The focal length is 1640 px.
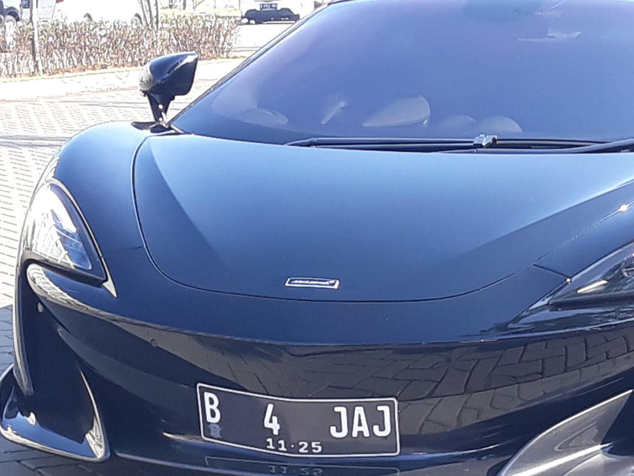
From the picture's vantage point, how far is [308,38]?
17.3 feet

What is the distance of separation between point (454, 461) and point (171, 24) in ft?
75.8

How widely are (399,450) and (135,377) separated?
2.19 ft

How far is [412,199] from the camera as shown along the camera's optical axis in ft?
13.5

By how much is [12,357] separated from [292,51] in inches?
64.7

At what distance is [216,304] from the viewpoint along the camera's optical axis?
12.7ft

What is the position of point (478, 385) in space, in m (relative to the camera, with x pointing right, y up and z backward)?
(0.37, -0.34, -3.75)

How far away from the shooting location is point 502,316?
12.3ft

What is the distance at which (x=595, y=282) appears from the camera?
3.77 m

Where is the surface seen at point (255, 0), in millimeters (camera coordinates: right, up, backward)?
(-1603, 6189, -43147)

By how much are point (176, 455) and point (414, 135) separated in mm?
1218

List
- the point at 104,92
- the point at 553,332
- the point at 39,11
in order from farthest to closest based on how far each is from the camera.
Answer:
the point at 39,11, the point at 104,92, the point at 553,332

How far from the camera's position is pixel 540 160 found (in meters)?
4.33

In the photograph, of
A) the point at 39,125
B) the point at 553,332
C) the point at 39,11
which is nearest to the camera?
the point at 553,332

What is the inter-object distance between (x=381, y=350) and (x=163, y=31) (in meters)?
20.1

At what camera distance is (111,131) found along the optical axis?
4.96m

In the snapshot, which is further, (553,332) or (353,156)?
(353,156)

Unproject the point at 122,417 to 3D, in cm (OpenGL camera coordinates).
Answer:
(-48, -44, -407)

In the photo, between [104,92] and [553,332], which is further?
[104,92]

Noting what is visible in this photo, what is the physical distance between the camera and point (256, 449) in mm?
3880

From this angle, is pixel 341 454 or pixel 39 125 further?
pixel 39 125

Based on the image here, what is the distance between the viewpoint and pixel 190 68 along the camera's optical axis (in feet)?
17.7

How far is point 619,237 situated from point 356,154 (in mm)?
896
